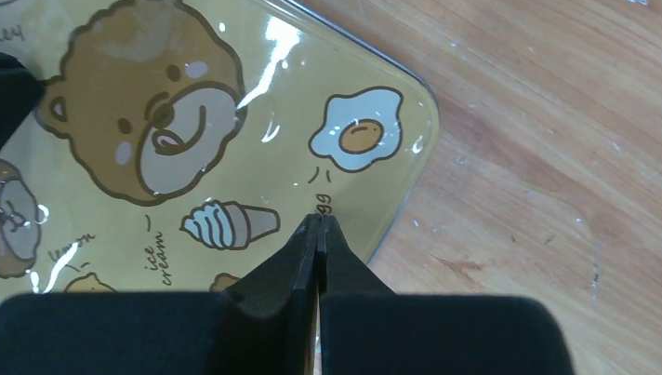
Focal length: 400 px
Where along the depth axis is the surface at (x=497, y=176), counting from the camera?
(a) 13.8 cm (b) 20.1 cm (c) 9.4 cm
b
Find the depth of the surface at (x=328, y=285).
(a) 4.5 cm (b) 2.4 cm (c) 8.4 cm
c
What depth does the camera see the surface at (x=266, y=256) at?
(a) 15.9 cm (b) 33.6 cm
a
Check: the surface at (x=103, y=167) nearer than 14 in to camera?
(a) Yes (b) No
a
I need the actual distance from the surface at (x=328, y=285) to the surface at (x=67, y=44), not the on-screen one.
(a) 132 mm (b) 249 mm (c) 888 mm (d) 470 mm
a
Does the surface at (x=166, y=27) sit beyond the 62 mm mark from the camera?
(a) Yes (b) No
a
